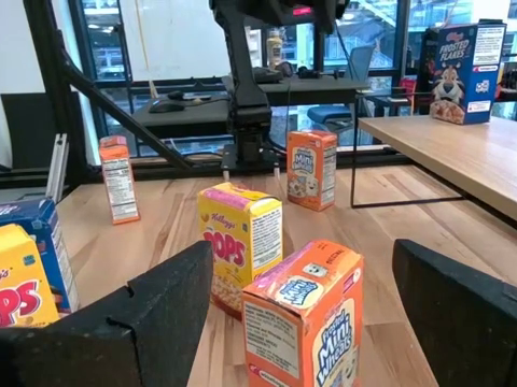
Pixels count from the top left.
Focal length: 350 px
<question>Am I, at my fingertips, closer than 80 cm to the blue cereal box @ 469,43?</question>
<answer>yes</answer>
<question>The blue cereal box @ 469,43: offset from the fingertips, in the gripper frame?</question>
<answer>22.9 cm right, 8.0 cm up, 36.9 cm forward</answer>
